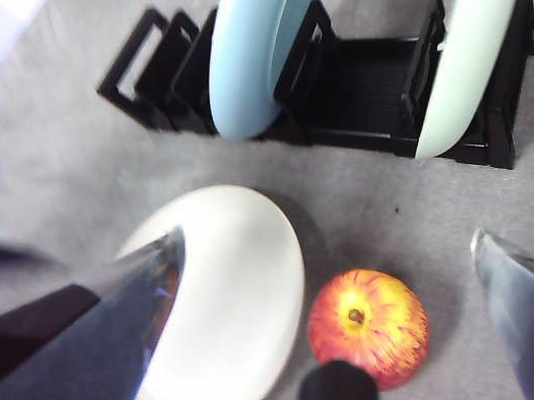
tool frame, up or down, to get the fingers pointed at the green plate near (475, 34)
up
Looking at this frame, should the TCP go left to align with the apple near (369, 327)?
nope
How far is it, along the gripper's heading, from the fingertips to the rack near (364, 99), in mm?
297 millimetres
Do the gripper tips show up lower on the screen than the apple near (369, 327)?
nope
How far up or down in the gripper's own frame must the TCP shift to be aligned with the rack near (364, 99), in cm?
down by 3.3 centimetres
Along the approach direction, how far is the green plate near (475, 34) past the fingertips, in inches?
4.4 inches
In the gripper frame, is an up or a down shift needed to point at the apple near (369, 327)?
down
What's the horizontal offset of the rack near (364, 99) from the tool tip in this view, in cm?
right by 3.1 centimetres
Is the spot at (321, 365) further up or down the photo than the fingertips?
down
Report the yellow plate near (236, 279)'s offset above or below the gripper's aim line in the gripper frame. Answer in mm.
down by 164 millimetres
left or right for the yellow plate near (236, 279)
left
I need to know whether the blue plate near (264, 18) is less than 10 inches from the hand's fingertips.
yep
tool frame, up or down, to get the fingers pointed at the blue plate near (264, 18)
up
